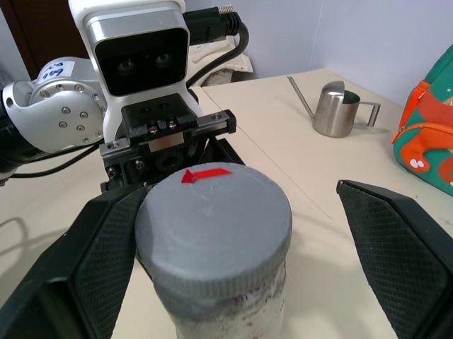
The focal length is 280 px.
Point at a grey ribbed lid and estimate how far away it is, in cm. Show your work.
Position in the image: (213, 236)
Endpoints: (135, 230), (291, 230)
Size in the image = 291 - 135 = 156 px
Physical size ~ 4.7 cm
Depth = focal length * physical size / size in the image = 280 * 4.7 / 156 = 8.4 cm
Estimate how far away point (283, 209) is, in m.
0.087
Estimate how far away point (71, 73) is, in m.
0.189
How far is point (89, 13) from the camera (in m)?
0.107
